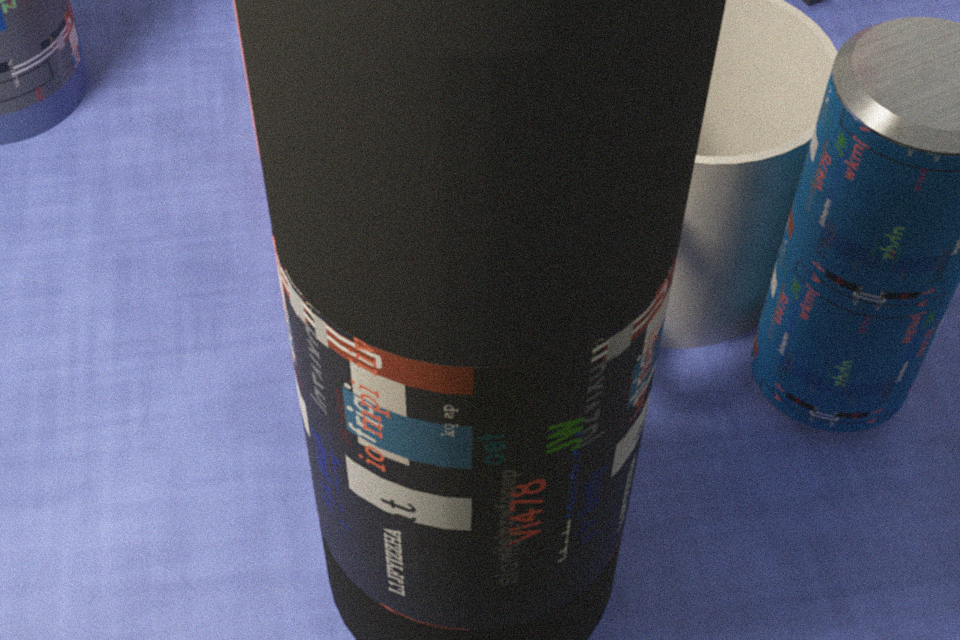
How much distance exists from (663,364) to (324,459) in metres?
0.170

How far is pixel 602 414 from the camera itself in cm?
28.4

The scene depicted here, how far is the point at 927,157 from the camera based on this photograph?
0.332 m

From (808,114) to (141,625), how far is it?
268mm

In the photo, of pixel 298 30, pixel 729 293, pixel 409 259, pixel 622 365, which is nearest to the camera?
pixel 298 30

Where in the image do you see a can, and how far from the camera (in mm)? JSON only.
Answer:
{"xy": [868, 233], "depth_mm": 359}

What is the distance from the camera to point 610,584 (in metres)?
0.381

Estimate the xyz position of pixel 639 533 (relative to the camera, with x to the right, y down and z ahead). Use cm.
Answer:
(5.0, 6.6, 40.9)

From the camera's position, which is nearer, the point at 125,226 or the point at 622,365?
the point at 622,365

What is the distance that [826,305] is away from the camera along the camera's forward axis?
387mm

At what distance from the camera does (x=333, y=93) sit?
0.210m

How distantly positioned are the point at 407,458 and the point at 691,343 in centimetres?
19.1

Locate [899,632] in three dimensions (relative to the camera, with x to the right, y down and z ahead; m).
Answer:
(0.124, 0.092, 0.389)

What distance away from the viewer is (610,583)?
0.380 metres

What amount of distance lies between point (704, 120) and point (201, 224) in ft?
0.623

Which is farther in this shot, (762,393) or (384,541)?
(762,393)

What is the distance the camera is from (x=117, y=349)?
45.1 centimetres

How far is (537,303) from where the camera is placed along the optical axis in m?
0.242
